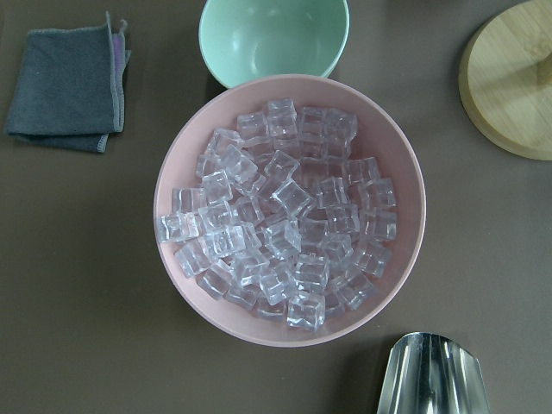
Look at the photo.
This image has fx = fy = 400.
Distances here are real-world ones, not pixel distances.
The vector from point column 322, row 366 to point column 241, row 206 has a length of 7 inches.
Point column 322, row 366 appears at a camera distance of 14 inches.
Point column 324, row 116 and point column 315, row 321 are 6 inches apart.
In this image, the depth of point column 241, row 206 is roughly 13 inches.
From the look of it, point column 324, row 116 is 13 inches from the camera.
